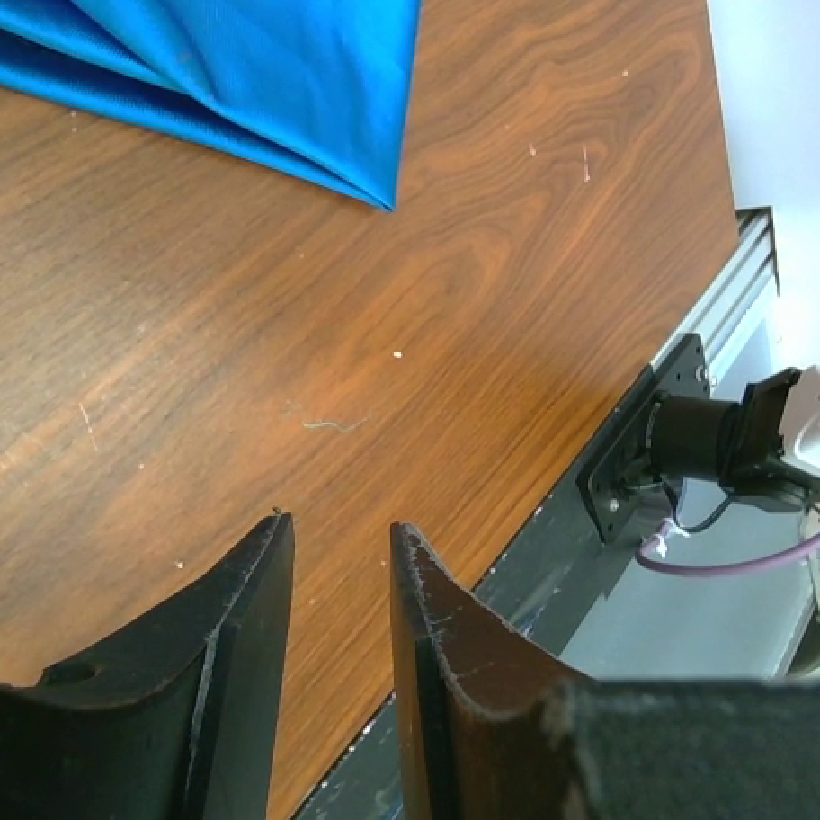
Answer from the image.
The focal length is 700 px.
For the fingertips to be even with the blue napkin located at (281, 72), the arm must advance 20.2 cm.
To line up with the blue napkin located at (281, 72), the gripper must shift left.
